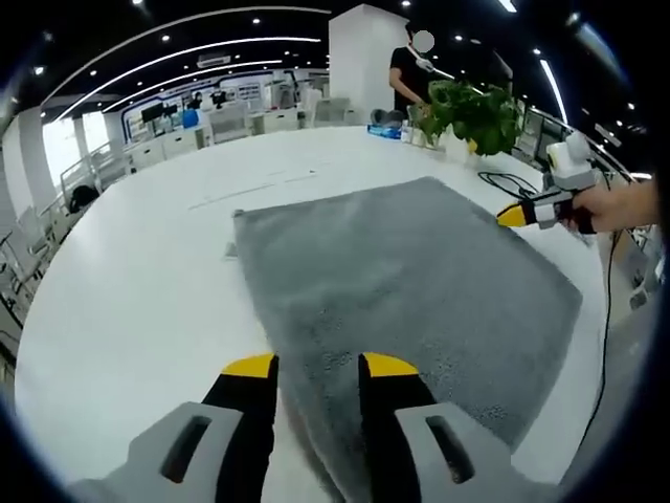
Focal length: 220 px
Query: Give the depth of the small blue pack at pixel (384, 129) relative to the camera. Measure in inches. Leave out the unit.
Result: 30
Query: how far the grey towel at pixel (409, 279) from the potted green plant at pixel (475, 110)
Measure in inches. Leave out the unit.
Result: 24
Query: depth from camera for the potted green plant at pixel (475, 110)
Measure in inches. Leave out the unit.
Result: 17
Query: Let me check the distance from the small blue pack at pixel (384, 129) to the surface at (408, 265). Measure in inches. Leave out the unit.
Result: 30
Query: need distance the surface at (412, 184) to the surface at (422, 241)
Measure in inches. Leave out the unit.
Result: 7
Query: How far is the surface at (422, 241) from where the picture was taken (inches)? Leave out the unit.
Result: 10
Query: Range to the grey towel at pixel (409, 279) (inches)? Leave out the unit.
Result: 8
